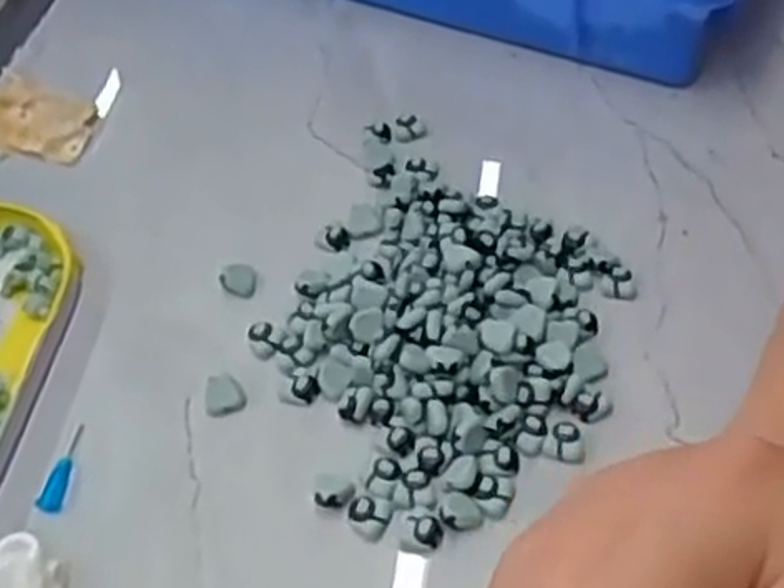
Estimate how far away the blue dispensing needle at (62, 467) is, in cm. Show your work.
Edge pixels: (83, 424), (37, 511)
True size ~ 3.0 cm
Apparent size = sqrt((83 - 37)**2 + (511 - 424)**2) = 98 px
Focal length ~ 1110 px
Distance = focal length * true size / apparent size = 1110 * 3.0 / 98 = 34.0 cm
